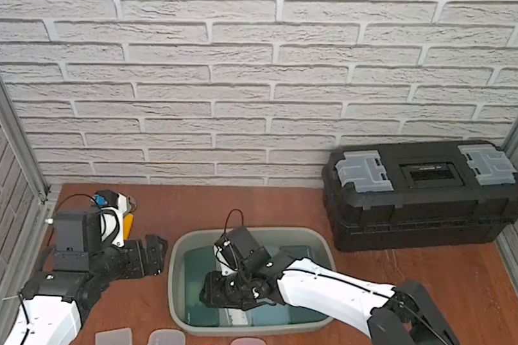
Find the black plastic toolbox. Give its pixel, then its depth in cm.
(428, 197), 99.1 cm
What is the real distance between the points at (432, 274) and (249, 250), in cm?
52.1
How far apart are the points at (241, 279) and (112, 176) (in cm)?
58.8
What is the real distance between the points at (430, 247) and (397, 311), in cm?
57.5
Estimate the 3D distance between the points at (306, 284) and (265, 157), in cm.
57.7
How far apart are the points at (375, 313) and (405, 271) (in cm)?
54.2
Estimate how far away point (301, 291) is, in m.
0.681
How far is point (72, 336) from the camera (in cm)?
56.6
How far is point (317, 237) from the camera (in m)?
1.063
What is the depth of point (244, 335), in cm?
95.9
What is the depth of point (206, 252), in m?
1.079
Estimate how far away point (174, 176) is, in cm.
124.3
